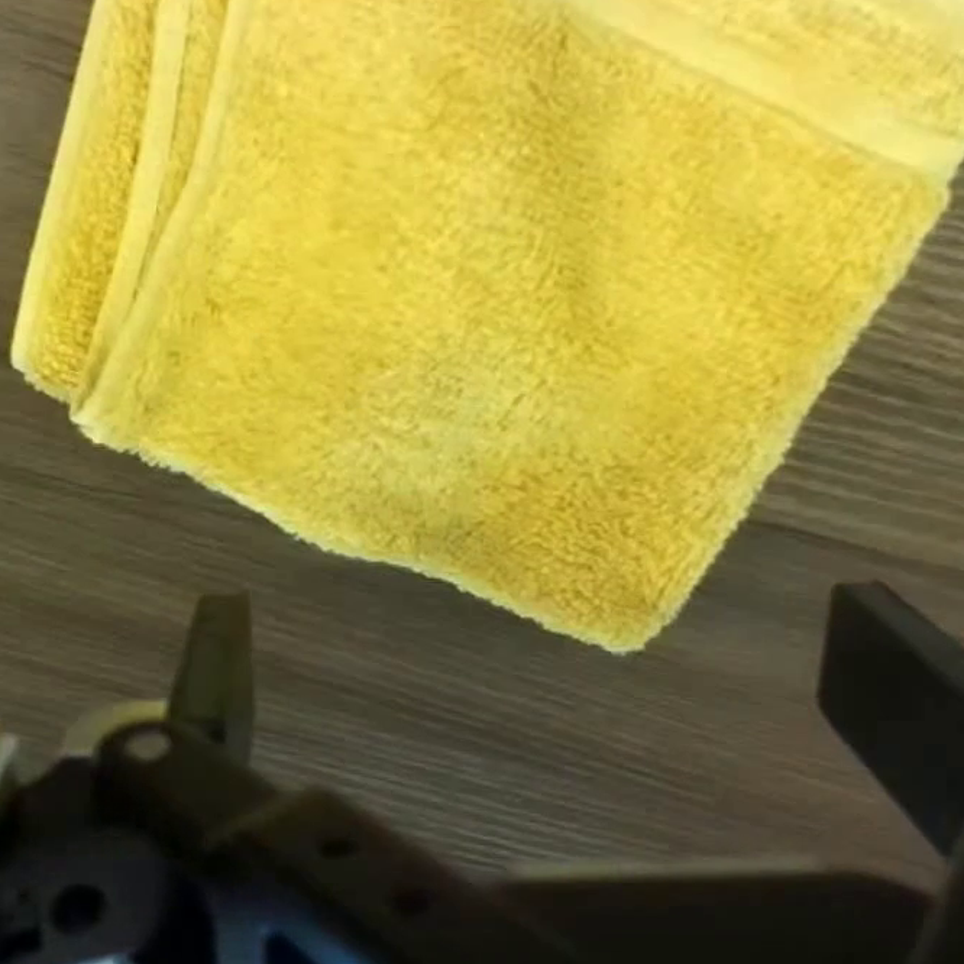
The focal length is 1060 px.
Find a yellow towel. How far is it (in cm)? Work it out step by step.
Pixel: (471, 259)
Opposite edges: (19, 314), (870, 314)
Span in the image = 870 - 19 = 851 px
Physical span ≈ 19.4 cm
Depth = focal length · physical span / span in the image = 1060 · 19.4 / 851 = 24.2 cm
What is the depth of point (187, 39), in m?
0.23
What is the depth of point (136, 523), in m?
0.30
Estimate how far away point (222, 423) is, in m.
0.26
